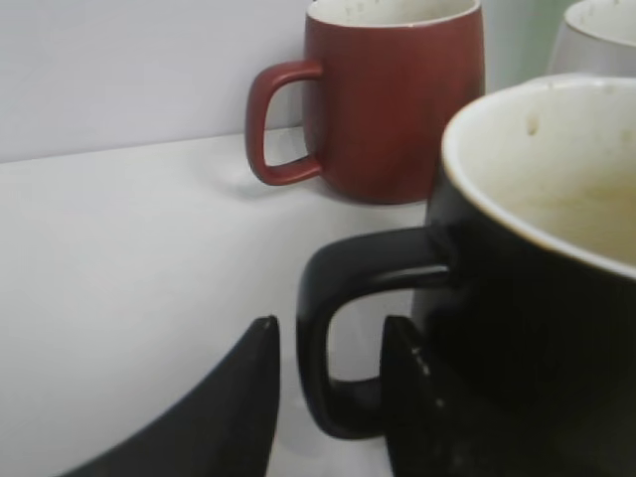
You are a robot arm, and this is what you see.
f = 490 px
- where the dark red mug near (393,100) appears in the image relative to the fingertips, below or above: above
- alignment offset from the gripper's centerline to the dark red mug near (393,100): 1.1 inches right and 2.0 inches up
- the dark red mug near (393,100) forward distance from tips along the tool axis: 4.2 inches
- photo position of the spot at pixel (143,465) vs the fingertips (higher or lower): lower
